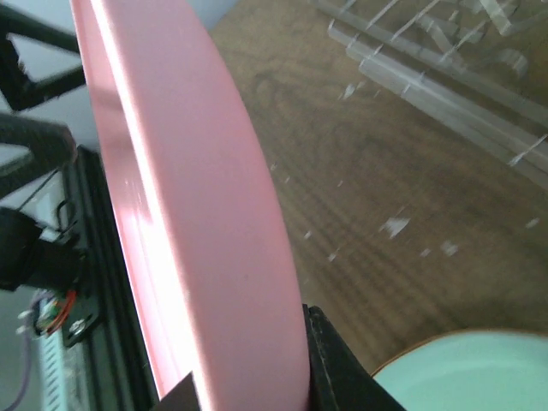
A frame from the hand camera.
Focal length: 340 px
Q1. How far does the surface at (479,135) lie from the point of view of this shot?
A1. ~265 mm.

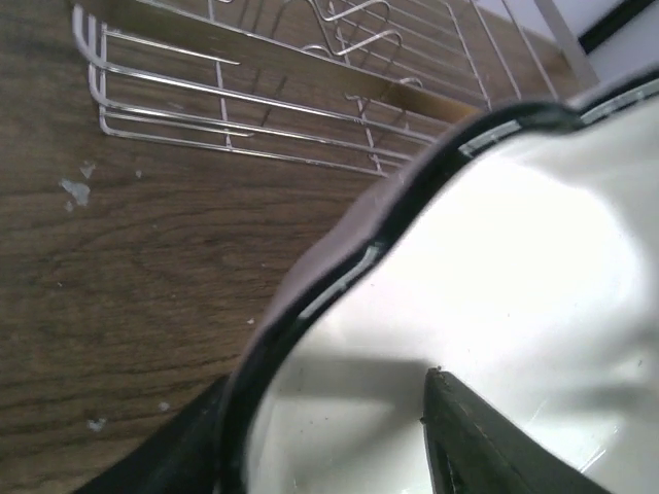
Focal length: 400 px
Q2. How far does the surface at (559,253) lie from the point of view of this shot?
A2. ~102 mm.

